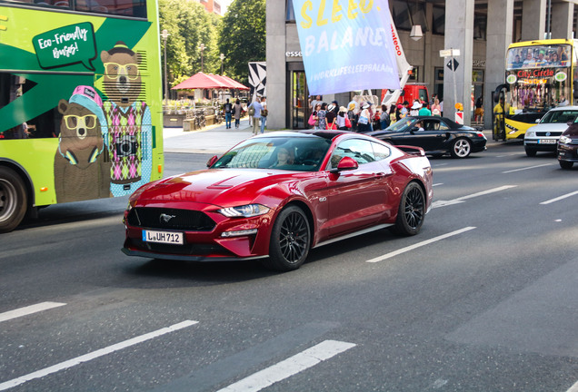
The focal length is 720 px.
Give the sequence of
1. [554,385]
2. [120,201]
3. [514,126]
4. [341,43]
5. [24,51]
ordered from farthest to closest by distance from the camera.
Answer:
[514,126] → [341,43] → [120,201] → [24,51] → [554,385]

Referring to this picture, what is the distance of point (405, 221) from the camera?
9750 millimetres

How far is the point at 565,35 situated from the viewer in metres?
46.9

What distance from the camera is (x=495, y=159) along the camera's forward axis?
79.4 feet

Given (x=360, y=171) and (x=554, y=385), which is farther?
(x=360, y=171)

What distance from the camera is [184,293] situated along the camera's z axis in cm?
679

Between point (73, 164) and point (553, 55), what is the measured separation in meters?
25.5

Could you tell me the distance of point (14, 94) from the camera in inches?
420

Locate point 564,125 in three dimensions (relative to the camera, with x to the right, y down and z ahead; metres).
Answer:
(9.19, -2.35, 24.12)

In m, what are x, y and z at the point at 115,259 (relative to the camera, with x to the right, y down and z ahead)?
(-2.06, 0.75, 8.62)

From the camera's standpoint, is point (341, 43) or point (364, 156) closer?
point (364, 156)

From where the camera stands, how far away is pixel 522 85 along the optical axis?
32.2m

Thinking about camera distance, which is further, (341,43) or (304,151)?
(341,43)

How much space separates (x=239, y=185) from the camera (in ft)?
24.7

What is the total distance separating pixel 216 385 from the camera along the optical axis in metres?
4.42

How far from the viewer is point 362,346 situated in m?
5.19

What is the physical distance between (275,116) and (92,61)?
1129 inches

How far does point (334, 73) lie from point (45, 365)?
18.0 m

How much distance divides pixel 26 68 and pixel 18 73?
15 centimetres

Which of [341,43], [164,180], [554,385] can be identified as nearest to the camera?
[554,385]

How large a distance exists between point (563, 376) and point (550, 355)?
0.42 metres

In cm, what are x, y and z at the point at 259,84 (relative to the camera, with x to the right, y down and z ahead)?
(-185, -698, 4541)

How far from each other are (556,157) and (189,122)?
23401 millimetres
